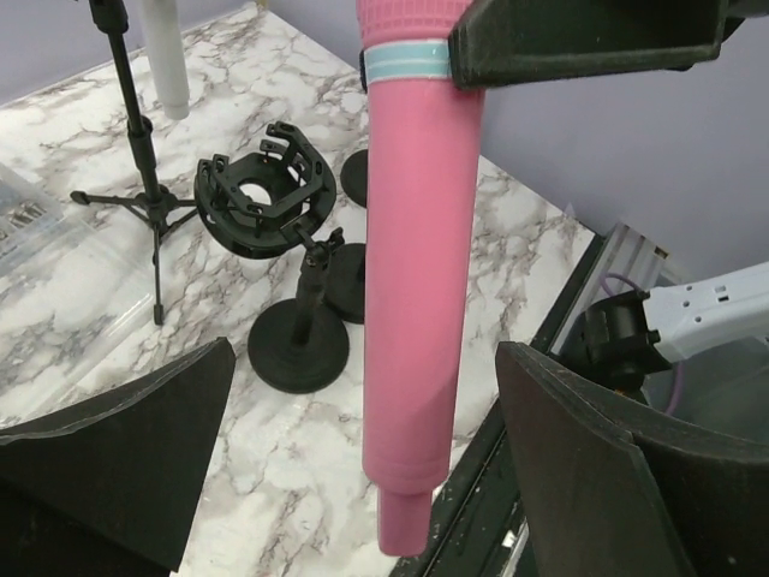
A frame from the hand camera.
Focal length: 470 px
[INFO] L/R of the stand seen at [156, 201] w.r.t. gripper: Left
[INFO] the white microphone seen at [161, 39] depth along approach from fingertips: 36.0cm
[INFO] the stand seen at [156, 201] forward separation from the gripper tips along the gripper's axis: 30.6cm
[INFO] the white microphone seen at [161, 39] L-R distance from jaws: Left: 19.5cm
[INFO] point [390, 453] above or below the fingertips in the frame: Below
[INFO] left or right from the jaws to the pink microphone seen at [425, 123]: Right
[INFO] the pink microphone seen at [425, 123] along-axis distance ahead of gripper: 3.3cm
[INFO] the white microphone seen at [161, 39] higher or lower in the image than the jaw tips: Higher
